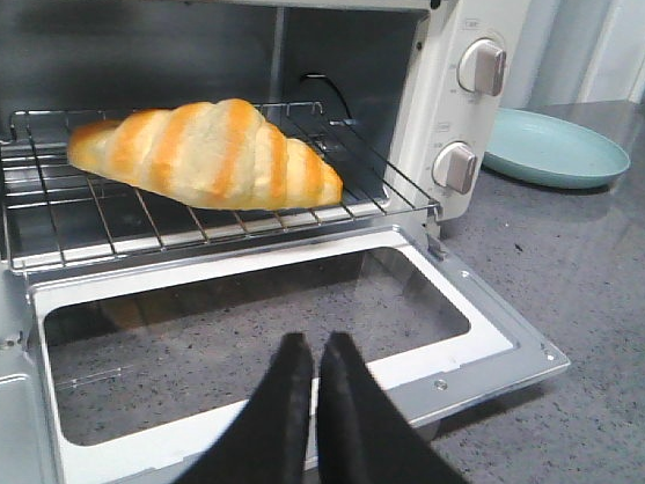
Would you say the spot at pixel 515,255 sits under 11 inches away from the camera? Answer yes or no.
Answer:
no
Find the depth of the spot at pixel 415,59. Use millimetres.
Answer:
approximately 367 millimetres
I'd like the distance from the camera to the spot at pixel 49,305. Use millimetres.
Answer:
approximately 297 millimetres
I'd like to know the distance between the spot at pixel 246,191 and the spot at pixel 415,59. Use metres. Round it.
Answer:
approximately 0.15 metres
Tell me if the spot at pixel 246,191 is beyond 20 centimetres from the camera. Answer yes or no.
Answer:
yes
